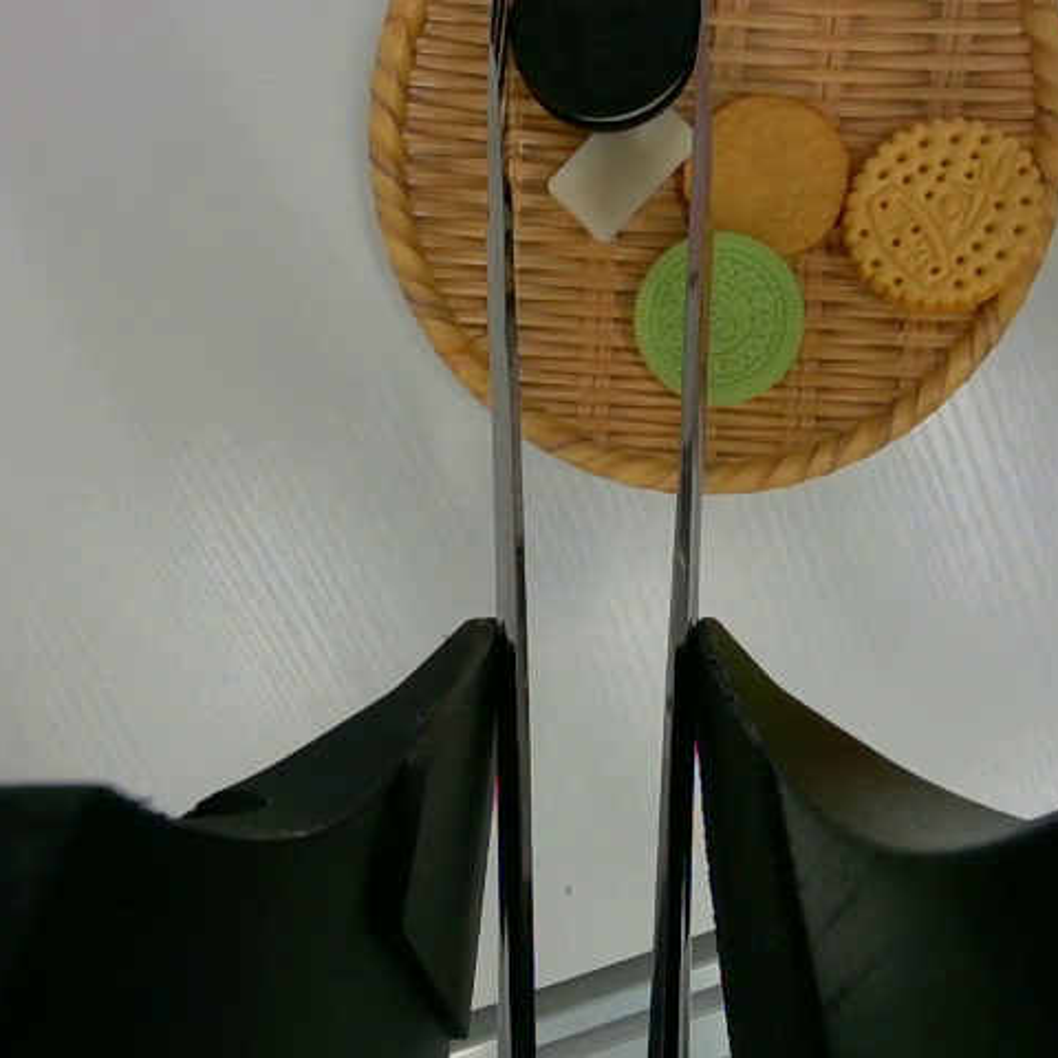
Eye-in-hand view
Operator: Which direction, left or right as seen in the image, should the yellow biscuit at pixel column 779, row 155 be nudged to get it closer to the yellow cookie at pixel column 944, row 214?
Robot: right
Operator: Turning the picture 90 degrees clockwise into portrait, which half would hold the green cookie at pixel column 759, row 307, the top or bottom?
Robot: bottom
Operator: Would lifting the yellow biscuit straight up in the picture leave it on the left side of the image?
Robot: no
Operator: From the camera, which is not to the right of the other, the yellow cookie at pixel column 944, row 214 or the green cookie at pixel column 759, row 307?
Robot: the green cookie
